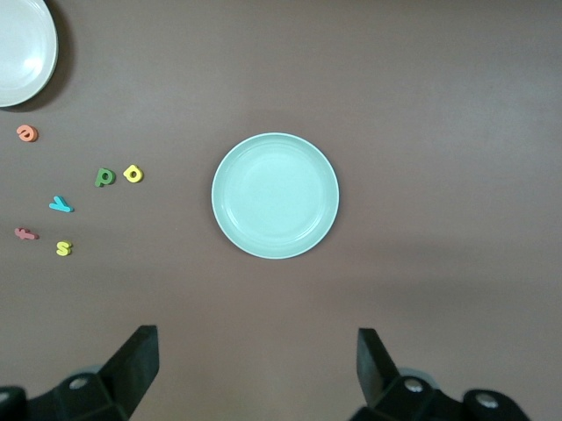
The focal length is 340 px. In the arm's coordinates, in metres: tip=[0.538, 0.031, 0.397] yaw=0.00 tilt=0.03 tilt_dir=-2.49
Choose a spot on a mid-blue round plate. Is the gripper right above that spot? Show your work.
Mid-blue round plate: pixel (276, 192)
Where the gripper would land: (279, 216)
Error right in the picture ~ -0.005 m
Error up in the picture ~ 0.039 m
Picture right, in the arm's axes = (cos(yaw), sin(yaw)) = (cos(0.00), sin(0.00)) = (1.000, 0.000)
Picture up, in the arm's axes = (-sin(yaw), cos(yaw)) = (0.000, 1.000)
Move = error right * picture right + error up * picture up = -0.005 * (1.000, 0.000) + 0.039 * (0.000, 1.000) = (-0.005, 0.039) m
Goal = tip + move = (0.538, 0.031) + (-0.005, 0.039) = (0.533, 0.070) m
Distance to move = sqrt((-0.005)**2 + 0.039**2) = 0.039 m
Lined up (within 0.02 m)? 0.039 >= 0.02, so no
